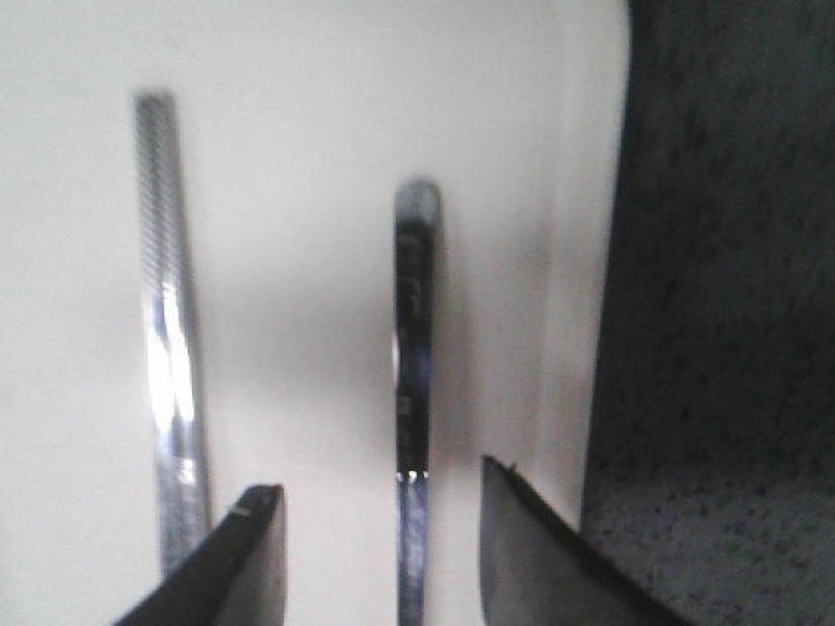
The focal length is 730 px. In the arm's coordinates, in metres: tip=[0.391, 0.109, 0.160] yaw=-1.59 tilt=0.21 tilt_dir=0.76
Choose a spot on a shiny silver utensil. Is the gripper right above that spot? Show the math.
Shiny silver utensil: at (167, 301)
Where the gripper would land: (419, 439)
Gap right in the image ≈ -0.055 m
Gap up in the image ≈ 0.031 m
Image right, in the arm's axes = (cos(yaw), sin(yaw)) = (cos(-1.59), sin(-1.59)) = (-0.019, -1.000)
Image up, in the arm's axes = (-sin(yaw), cos(yaw)) = (1.000, -0.019)
Move = gap right · image right + gap up · image up = -0.055 · (-0.019, -1.000) + 0.031 · (1.000, -0.019) = (0.032, 0.054) m
Target = tip + move = (0.391, 0.109) + (0.032, 0.054) = (0.423, 0.163) m
Distance to move = √(0.032² + 0.054²) = 0.063 m
Lined up (within 0.02 m)? 0.063 ≥ 0.02, so no
